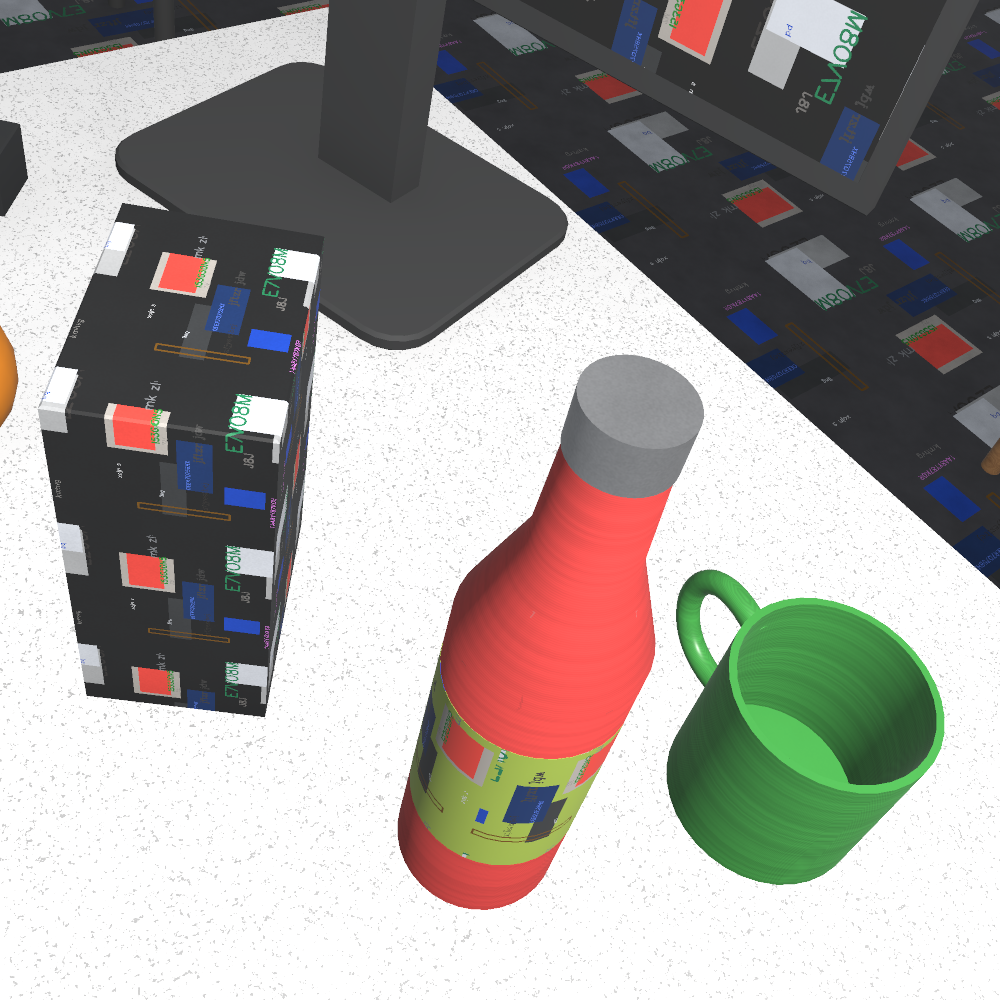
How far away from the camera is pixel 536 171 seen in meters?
1.90

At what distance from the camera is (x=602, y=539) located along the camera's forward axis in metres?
0.28

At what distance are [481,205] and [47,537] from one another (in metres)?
0.32

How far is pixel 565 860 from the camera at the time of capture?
441 millimetres

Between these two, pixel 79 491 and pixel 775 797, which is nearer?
pixel 79 491

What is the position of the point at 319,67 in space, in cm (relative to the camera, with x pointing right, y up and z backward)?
(-11.4, 27.2, -74.0)

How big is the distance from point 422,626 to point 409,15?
0.30 metres

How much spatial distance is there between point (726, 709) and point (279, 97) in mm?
485

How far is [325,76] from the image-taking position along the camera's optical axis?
0.64 metres

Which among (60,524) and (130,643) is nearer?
(60,524)

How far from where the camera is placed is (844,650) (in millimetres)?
455

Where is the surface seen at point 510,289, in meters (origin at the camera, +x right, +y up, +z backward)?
(0.006, 0.116, -0.649)

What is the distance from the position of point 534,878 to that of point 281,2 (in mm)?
2000

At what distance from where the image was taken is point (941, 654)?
1.762ft

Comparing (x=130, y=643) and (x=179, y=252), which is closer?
(x=179, y=252)

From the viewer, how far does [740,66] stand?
0.48 m

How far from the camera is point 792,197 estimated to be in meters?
1.98
